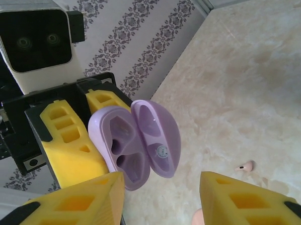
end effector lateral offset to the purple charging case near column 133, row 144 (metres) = 0.015 to the left
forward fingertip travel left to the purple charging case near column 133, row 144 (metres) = 0.019
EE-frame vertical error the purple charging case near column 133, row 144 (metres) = 0.007 up
